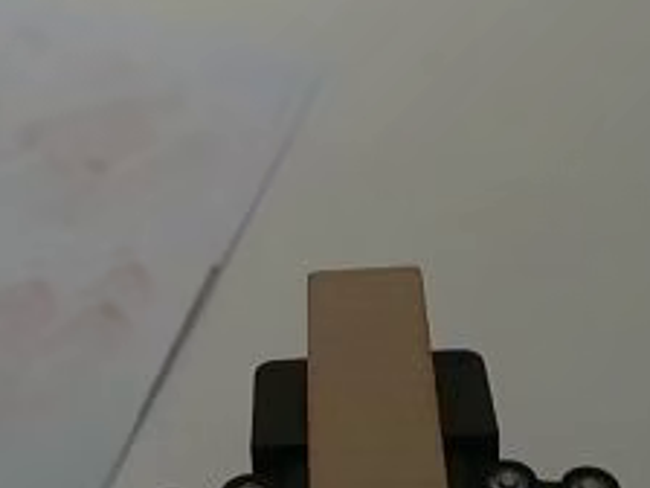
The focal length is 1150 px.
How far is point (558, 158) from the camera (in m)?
0.272
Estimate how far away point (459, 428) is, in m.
0.155
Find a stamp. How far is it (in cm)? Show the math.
Location: (372, 361)
Edges: (309, 451), (442, 444)
Span in pixels = sqrt((442 - 309)^2 + (451 - 444)^2) = 133 px
Actual span ≈ 1.8 cm
Distance from the camera = focal length * actual span / span in pixels = 1150 * 1.8 / 133 = 15.6 cm
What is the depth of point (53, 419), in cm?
21.2
